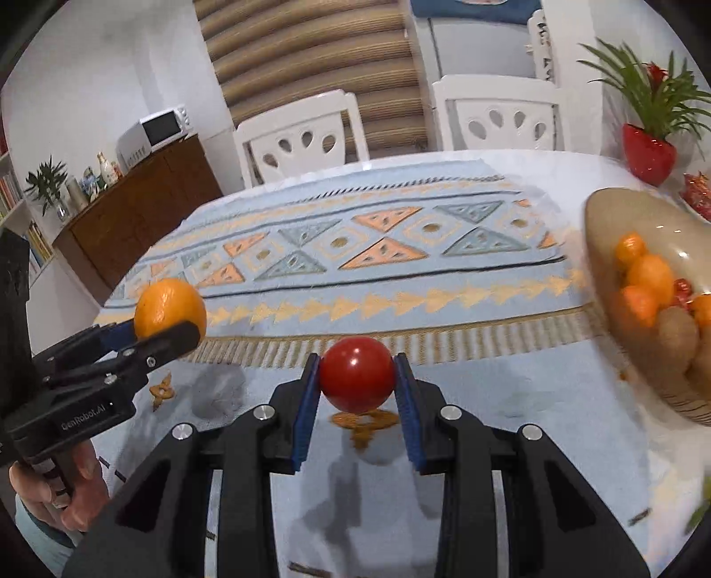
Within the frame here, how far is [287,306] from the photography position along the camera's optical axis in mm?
249

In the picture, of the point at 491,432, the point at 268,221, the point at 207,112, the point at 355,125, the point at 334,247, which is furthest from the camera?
the point at 207,112

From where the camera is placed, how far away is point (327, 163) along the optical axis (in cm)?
67.6

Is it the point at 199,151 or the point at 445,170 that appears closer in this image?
the point at 445,170

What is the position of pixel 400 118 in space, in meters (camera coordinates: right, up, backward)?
(0.279, 1.104, -1.461)

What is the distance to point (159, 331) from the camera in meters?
0.12

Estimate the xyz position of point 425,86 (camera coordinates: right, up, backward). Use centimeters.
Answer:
(31.0, 92.6, -94.7)

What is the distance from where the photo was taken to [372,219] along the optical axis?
1.028 feet

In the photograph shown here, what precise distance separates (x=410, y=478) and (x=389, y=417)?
1.63 inches

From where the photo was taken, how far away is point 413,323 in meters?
0.20

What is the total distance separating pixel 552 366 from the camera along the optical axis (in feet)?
0.47

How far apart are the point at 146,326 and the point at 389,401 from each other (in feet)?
0.53

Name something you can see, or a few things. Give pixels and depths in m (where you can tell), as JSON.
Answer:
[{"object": "red tomato", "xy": [357, 375], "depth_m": 0.104}, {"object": "tan bowl", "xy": [630, 226]}, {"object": "red vase", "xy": [649, 153]}]

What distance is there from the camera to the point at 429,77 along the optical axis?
0.79m

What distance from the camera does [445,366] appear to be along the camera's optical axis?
17.0 cm

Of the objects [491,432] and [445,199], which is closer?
[491,432]

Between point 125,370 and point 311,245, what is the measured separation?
24.4cm

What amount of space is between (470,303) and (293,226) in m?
0.25
